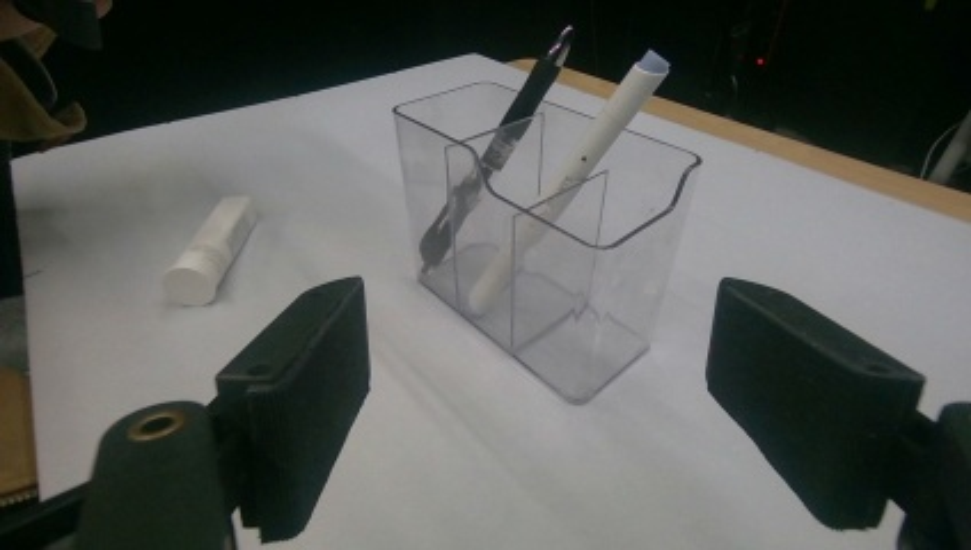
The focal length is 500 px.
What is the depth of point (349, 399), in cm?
8.6
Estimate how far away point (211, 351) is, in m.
0.250
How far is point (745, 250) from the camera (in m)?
0.314
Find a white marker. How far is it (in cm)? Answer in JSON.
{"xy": [642, 81], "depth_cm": 19.2}
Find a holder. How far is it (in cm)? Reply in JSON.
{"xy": [571, 315], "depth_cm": 19.4}
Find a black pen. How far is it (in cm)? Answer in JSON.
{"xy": [436, 239], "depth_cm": 25.0}
